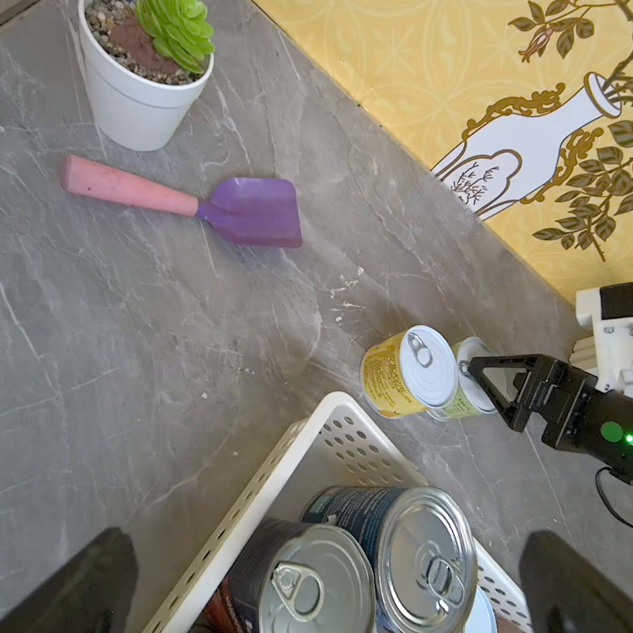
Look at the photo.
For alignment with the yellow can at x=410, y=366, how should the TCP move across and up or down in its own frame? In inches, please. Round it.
3 right, then 5 down
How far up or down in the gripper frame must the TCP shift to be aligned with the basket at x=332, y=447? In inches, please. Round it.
6 down
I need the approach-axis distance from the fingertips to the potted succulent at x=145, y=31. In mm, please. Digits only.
292
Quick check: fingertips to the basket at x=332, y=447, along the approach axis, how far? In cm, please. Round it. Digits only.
21
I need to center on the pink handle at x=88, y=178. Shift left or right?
left
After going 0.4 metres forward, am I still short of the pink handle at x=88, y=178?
no
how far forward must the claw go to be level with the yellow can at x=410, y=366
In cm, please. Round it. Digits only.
25
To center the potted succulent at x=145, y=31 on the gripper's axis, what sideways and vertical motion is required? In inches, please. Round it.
5 left, then 5 up
